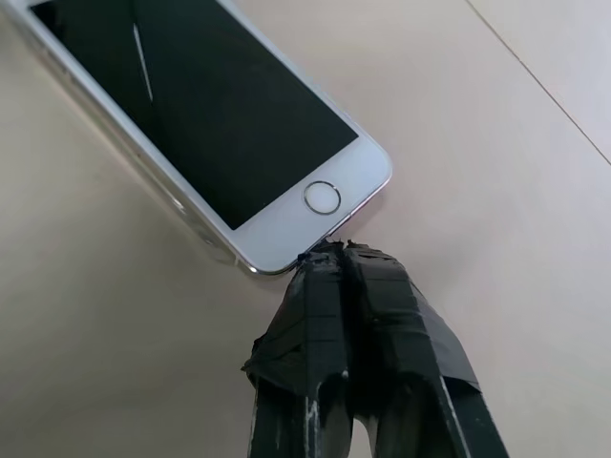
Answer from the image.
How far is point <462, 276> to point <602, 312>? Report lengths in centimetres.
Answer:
Just about 6.8 cm.
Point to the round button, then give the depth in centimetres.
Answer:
<323, 197>, 11.1 cm
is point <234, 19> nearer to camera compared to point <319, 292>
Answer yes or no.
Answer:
No
